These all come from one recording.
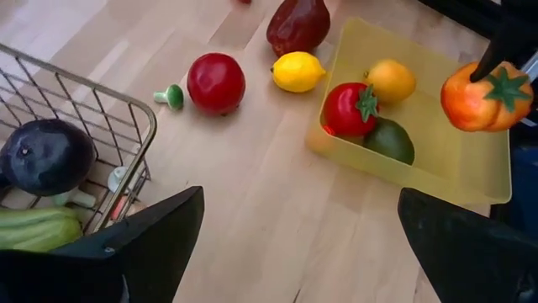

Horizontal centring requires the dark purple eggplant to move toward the right.
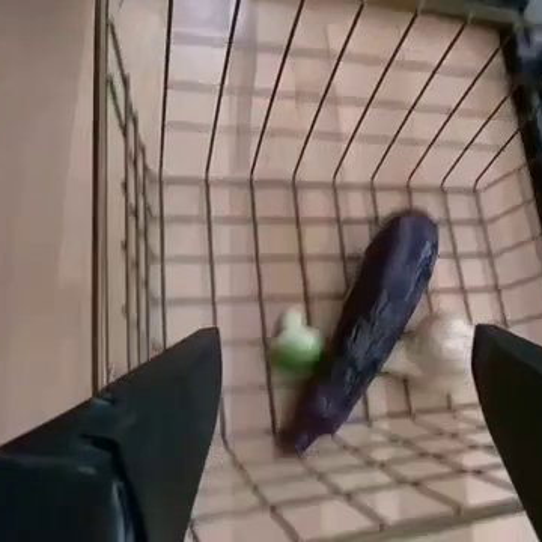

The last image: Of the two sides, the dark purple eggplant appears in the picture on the right.
